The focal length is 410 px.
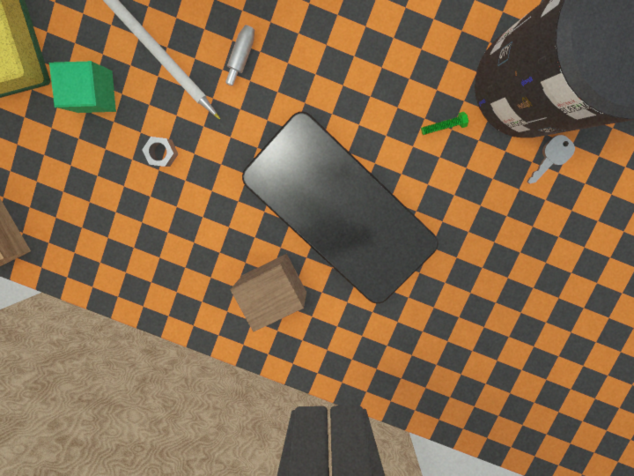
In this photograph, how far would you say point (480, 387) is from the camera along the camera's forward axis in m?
0.318

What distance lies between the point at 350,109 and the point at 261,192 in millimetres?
86

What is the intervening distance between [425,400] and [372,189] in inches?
6.76

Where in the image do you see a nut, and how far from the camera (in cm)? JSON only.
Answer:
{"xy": [151, 148], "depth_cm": 29.1}

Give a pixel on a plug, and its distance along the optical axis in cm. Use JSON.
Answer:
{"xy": [239, 53], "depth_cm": 27.4}

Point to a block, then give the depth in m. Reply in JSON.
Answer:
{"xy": [269, 293], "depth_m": 0.271}

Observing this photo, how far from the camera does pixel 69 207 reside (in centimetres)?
30.5

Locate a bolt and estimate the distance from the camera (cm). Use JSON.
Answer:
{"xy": [446, 123], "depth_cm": 28.1}

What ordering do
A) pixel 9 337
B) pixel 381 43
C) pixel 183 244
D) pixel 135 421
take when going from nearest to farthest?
pixel 381 43 → pixel 183 244 → pixel 135 421 → pixel 9 337

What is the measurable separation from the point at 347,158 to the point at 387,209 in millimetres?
46

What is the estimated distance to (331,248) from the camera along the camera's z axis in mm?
296

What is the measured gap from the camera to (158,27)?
28.4cm

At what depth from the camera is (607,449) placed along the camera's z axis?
32.3 cm

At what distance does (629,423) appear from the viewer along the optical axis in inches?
12.54

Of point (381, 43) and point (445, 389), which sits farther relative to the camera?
point (445, 389)

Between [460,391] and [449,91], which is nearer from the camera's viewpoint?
[449,91]

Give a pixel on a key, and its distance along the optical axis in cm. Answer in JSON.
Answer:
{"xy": [553, 155], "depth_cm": 28.5}

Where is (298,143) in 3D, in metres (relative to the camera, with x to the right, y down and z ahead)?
(-0.013, -0.066, 0.285)

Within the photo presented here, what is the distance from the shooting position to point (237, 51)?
274 mm

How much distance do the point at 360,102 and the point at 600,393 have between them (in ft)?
0.944

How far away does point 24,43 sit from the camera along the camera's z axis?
0.271 metres

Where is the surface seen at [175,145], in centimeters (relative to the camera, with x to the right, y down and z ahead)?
(-10.2, -6.7, 29.6)

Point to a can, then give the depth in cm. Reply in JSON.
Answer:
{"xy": [560, 69], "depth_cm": 18.2}
